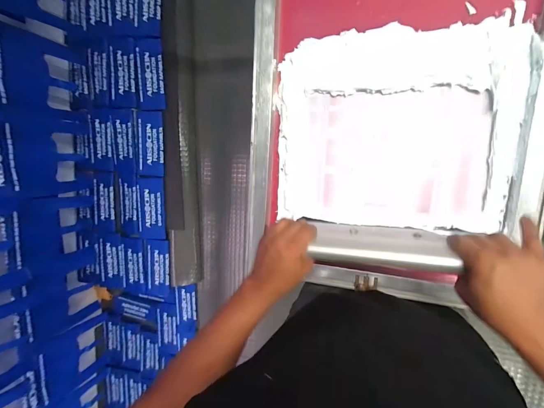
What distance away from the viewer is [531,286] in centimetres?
28.1

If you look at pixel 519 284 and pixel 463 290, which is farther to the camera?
pixel 463 290

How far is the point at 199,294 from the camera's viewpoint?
159.0cm

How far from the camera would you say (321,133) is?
0.496m

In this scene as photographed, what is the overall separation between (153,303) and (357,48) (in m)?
1.776

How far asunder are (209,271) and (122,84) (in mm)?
1107

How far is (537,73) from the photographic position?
1.247 feet

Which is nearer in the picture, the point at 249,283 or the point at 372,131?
the point at 249,283

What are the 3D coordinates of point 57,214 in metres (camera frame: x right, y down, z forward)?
(-1.053, 0.050, 1.292)

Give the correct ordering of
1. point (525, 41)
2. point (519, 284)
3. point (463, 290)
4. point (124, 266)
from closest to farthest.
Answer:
point (519, 284)
point (463, 290)
point (525, 41)
point (124, 266)

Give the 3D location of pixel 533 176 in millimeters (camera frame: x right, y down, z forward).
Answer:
(389, -41, 390)

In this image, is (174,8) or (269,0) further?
(174,8)

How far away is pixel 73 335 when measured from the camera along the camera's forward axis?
1.355 m

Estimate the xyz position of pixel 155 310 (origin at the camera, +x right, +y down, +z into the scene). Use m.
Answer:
(-0.749, 0.681, 1.685)

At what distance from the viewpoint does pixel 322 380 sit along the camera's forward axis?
0.406m

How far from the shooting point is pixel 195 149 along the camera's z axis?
1.443 m

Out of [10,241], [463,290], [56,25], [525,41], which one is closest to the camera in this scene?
[463,290]

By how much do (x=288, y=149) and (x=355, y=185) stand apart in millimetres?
145

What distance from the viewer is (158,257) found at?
1.495 m

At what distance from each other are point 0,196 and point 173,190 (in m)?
0.658

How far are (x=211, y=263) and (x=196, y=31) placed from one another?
126.7cm

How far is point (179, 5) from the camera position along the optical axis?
1.279 metres

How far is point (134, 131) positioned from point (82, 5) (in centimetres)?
66.2
